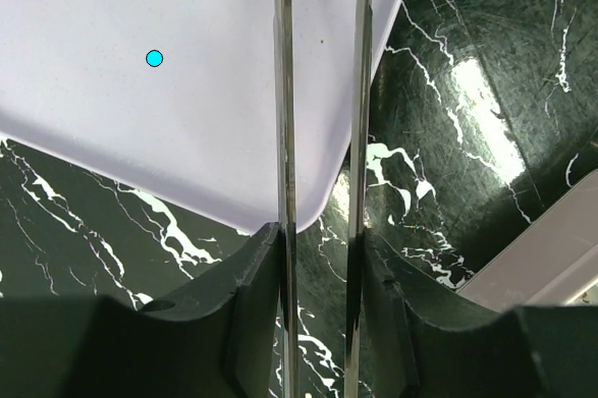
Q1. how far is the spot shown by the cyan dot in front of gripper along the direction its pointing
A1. about 9.7 cm

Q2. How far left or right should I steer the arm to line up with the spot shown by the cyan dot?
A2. 8.7 cm left

